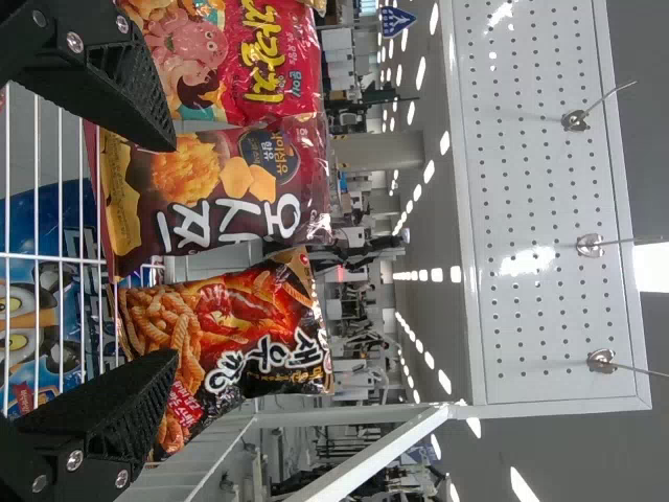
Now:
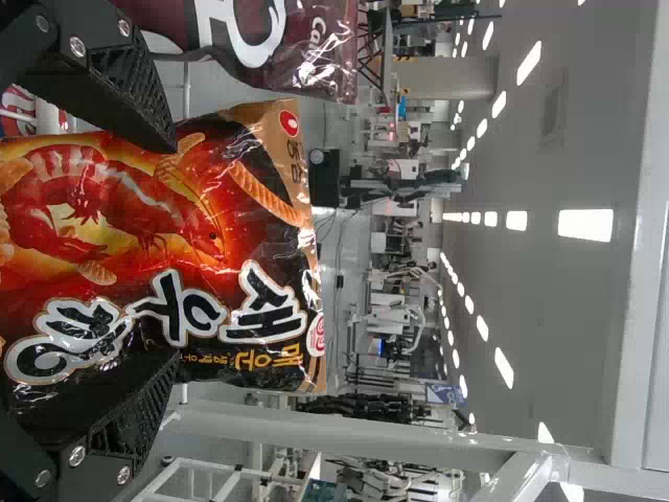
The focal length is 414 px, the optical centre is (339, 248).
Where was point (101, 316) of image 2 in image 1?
[239, 359]
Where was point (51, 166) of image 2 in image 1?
[208, 294]
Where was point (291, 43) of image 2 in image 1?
[302, 223]
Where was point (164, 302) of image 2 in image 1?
[261, 351]
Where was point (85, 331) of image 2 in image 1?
[234, 366]
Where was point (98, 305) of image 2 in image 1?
[238, 354]
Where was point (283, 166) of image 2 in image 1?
[304, 281]
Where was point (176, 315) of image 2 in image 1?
[266, 356]
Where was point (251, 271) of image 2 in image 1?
[298, 332]
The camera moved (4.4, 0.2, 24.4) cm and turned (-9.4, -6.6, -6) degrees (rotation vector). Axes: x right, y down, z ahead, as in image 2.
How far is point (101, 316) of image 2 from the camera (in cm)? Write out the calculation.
Match in image 1: (239, 359)
Lens distortion: small
With the camera's turn undone = (239, 359) rotated by (9.4, 6.6, 6) degrees = (283, 279)
Parallax in x = 283 − 101 = 182 px
Pixels from centre = 283 − 339 = -56 px
Depth = (focal length × move right − pixels from centre × move ahead) / parallax = (414 × 4.4 − (-56) × 24.4) / 182 = (1821.6 − (-1366.4)) / 182 = 3188 / 182 = 17.5 cm
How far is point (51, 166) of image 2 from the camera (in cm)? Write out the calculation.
Match in image 1: (208, 294)
Lens distortion: small
With the camera's turn undone = (208, 294) rotated by (9.4, 6.6, 6) degrees = (259, 215)
Parallax in x = 259 − 51 = 208 px
Pixels from centre = 259 − 339 = -80 px
Depth = (focal length × move right − pixels from centre × move ahead) / parallax = (414 × 4.4 − (-80) × 24.4) / 208 = (1821.6 − (-1952)) / 208 = 3773.6 / 208 = 18.1 cm
